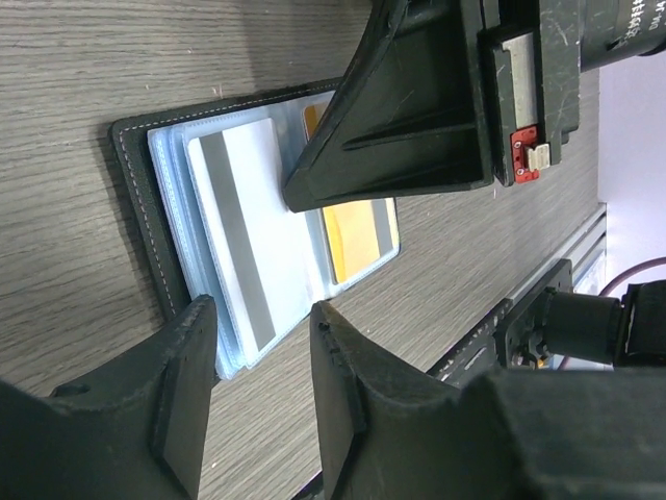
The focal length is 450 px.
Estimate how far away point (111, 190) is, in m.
0.150
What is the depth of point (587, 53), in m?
0.138
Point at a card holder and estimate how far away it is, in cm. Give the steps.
Position in the image: (239, 250)
Opposite edges: (233, 103), (298, 322)
Span in the image = sqrt((298 - 233)**2 + (322 - 103)**2) = 228 px
True span ~ 9.7 cm
Depth = focal length * true span / span in the image = 450 * 9.7 / 228 = 19.1 cm
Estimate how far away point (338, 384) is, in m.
0.081
